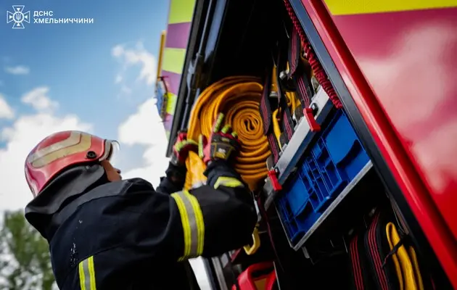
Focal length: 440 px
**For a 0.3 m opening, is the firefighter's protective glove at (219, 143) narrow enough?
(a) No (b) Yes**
b

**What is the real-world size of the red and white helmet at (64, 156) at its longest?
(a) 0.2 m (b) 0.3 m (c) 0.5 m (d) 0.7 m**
b

